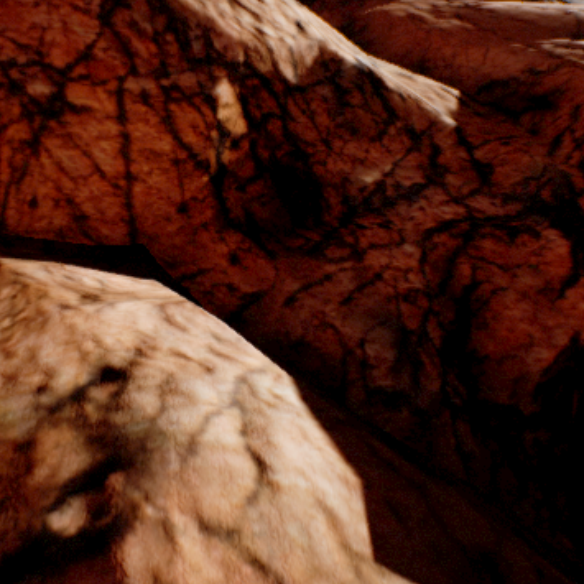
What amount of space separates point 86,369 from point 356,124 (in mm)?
6679

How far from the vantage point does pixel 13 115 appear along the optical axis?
23.1 ft

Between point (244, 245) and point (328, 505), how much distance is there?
475 cm

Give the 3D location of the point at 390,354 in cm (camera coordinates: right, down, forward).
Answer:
(149, 90, 863)

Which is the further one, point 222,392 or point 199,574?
point 222,392

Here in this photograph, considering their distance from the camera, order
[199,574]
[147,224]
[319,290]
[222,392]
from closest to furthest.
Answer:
[199,574] → [222,392] → [147,224] → [319,290]

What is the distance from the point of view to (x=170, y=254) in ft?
27.3

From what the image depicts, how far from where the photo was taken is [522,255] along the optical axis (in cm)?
965

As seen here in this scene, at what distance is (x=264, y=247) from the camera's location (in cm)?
894

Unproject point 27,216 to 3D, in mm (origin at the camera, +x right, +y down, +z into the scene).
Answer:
(-4011, -1142, 7522)

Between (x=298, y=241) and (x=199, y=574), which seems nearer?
(x=199, y=574)

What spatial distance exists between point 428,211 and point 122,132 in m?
5.41

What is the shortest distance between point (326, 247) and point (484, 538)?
487 centimetres

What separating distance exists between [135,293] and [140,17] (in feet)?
14.3

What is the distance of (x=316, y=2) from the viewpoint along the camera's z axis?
19225 mm

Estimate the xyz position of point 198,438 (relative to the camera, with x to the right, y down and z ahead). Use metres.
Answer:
(-0.80, 1.18, 4.58)

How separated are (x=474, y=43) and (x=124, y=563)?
14395 mm

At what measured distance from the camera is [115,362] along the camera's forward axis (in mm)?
5043

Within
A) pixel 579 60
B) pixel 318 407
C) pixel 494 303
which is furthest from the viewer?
pixel 579 60

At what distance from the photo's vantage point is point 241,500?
4409 millimetres

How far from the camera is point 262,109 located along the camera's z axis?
8.51 m

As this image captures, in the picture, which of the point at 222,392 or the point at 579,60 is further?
the point at 579,60

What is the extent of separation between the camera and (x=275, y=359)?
23.7 feet
